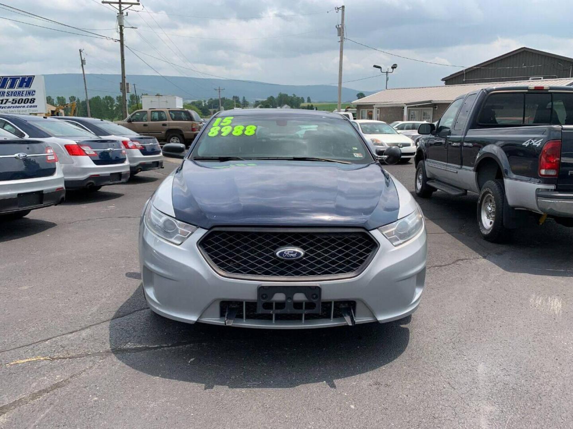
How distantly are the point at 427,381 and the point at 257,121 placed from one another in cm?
296

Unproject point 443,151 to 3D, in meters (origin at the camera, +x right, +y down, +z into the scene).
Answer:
(2.60, -1.05, 7.96)

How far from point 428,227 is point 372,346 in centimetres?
411

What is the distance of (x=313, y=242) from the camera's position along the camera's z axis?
9.54 ft

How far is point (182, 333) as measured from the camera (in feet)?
11.3

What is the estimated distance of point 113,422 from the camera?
8.09 feet

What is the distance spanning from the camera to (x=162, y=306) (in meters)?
3.05

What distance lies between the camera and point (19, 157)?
6.34 metres

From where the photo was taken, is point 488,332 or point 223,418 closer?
point 223,418

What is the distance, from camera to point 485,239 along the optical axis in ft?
20.5

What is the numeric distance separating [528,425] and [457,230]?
15.3 ft

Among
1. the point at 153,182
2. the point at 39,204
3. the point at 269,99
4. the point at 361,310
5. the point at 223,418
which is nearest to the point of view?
the point at 223,418

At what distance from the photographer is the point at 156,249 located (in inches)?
119

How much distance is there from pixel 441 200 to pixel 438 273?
15.6ft

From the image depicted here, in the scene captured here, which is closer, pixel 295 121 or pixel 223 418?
pixel 223 418

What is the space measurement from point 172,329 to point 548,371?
2541 mm

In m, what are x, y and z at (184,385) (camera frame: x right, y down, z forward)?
(-0.60, 1.00, 2.80)

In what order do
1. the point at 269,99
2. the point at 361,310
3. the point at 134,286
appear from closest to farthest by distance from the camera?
1. the point at 361,310
2. the point at 134,286
3. the point at 269,99

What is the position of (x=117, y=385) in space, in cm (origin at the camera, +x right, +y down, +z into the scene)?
(-99, 100, 280)

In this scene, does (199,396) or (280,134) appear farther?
(280,134)

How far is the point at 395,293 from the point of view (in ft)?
9.86

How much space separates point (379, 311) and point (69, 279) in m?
3.20

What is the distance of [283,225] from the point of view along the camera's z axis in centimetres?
287
